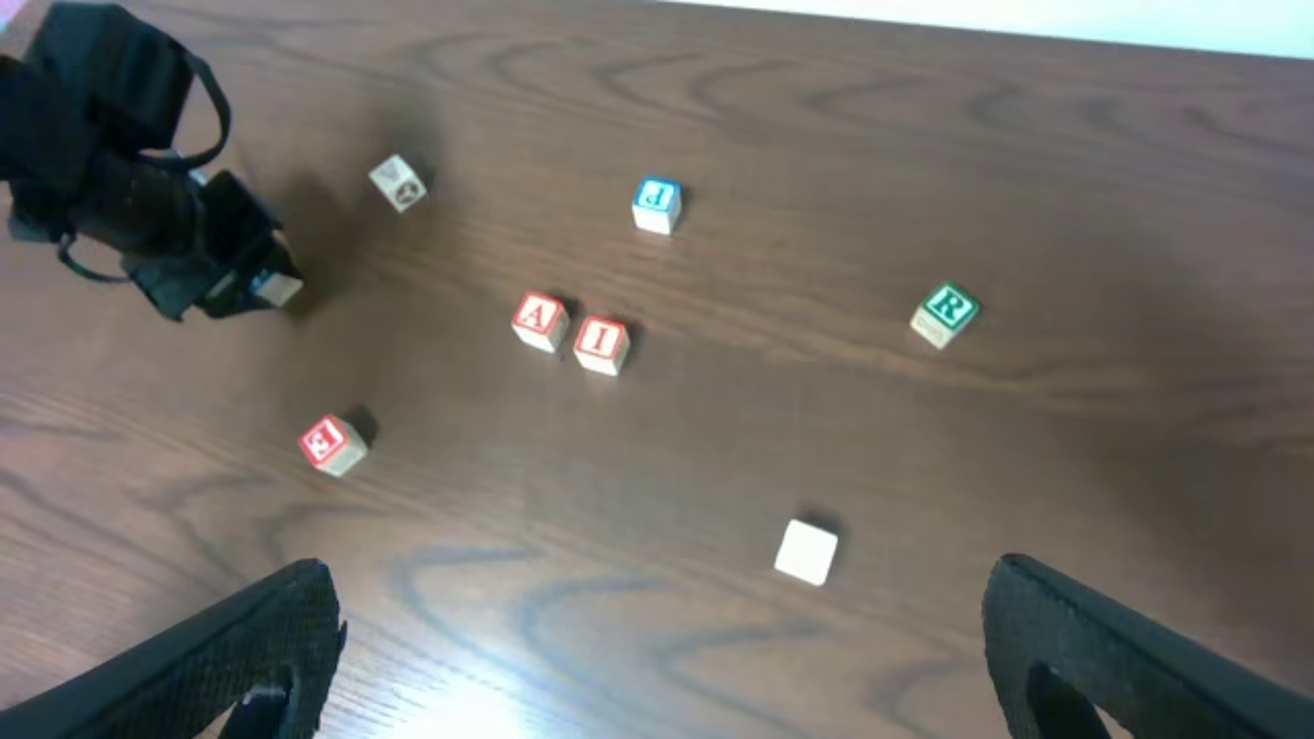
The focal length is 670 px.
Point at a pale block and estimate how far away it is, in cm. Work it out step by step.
Location: (604, 337)
Edges: (594, 371), (611, 320)
Span in pixels = √((611 − 594)² + (371 − 320)²) = 54 px
Physical span ≈ 3.9 cm
Distance from the camera = focal length × physical span ÷ span in pixels = 670 × 3.9 ÷ 54 = 48.4 cm
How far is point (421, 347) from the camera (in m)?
0.535
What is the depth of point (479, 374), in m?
0.520
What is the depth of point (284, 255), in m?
0.505
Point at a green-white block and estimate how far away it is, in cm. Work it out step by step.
Location: (947, 310)
Edges: (923, 335), (966, 291)
Span in pixels = √((966 − 923)² + (335 − 291)²) = 62 px
Physical span ≈ 4.2 cm
Distance from the camera = focal length × physical span ÷ span in pixels = 670 × 4.2 ÷ 62 = 45.4 cm
